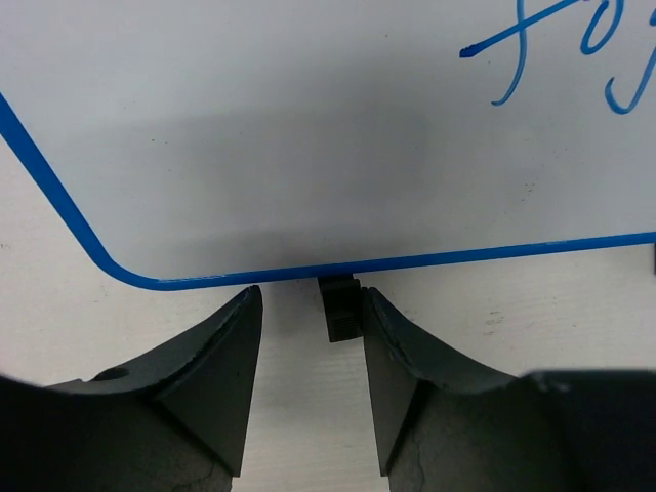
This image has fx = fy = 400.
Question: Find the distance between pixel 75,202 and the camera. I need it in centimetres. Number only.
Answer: 11.6

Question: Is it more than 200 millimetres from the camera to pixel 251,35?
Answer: nope

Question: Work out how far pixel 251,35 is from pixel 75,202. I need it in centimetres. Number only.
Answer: 7.1

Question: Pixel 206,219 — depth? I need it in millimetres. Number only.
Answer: 125

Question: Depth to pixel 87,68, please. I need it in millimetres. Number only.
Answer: 91

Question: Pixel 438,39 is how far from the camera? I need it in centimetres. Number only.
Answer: 9.3

